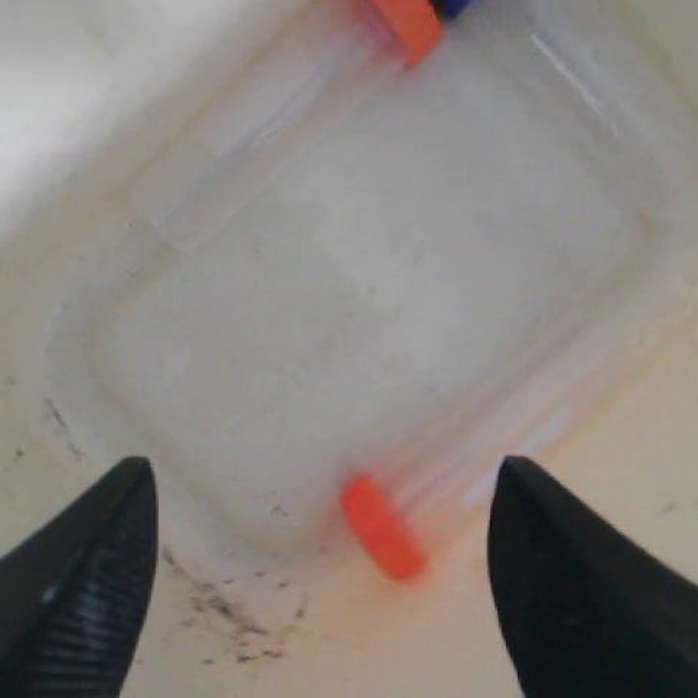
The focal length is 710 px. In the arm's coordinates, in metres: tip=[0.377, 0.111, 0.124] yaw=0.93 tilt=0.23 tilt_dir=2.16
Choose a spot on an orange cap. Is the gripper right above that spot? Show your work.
Orange cap: pixel (383, 531)
Going straight down, the gripper lands at: (294, 361)
Error right in the picture ≈ 0.031 m
Error up in the picture ≈ -0.058 m
Picture right, in the arm's axes = (cos(yaw), sin(yaw)) = (cos(0.93), sin(0.93)) = (0.598, 0.802)
Picture up, in the arm's axes = (-sin(yaw), cos(yaw)) = (-0.802, 0.598)
Move = error right · picture right + error up · picture up = 0.031 · (0.598, 0.802) + (-0.058) · (-0.802, 0.598) = (0.065, -0.010) m
Target = tip + move = (0.377, 0.111) + (0.065, -0.010) = (0.442, 0.101) m
Distance to move = √(0.065² + (-0.010)²) = 0.066 m
Lined up (within 0.02 m)? 0.066 ≥ 0.02, so no
